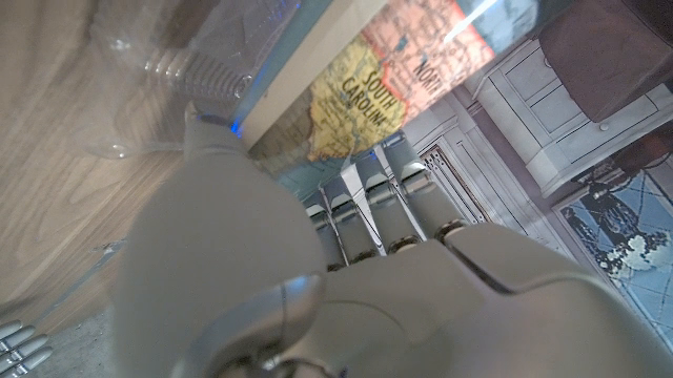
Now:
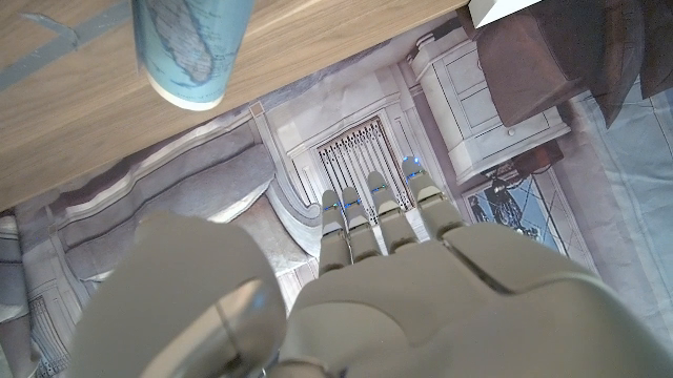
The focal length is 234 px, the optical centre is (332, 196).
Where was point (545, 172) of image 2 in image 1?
[662, 164]
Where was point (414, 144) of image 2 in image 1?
[483, 164]
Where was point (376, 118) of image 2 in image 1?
[436, 147]
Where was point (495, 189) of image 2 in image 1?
[595, 195]
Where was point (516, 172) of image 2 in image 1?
[621, 171]
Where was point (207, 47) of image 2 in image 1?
moved
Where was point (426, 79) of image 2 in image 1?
[484, 94]
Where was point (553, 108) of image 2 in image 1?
[660, 86]
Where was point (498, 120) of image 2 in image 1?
[584, 117]
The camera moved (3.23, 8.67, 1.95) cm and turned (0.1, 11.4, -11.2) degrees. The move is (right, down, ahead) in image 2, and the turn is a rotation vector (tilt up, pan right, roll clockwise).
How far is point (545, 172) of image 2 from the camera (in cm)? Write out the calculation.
Same point in image 1: (662, 164)
Lens distortion: small
Without the rotation = (662, 164) rotated by (-0.1, -11.4, 11.2) degrees = (552, 218)
Shift in y = 218 - 172 = 46 px
Pixels from centre = 218 - 196 = 22 px
Depth = (focal length * move down - pixels from centre * move ahead) / shift = (234 * 8.67 - 22 * 1.95) / 46 = (2028.78 - 42.9) / 46 = 1985.88 / 46 = 43.2 cm
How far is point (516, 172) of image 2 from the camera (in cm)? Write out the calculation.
Same point in image 1: (621, 171)
Lens distortion: small
Without the rotation = (621, 171) rotated by (-0.1, -11.4, 11.2) degrees = (525, 218)
Shift in y = 218 - 172 = 46 px
Pixels from centre = 218 - 196 = 22 px
Depth = (focal length * move down - pixels from centre * move ahead) / shift = (234 * 8.67 - 22 * 1.95) / 46 = (2028.78 - 42.9) / 46 = 1985.88 / 46 = 43.2 cm
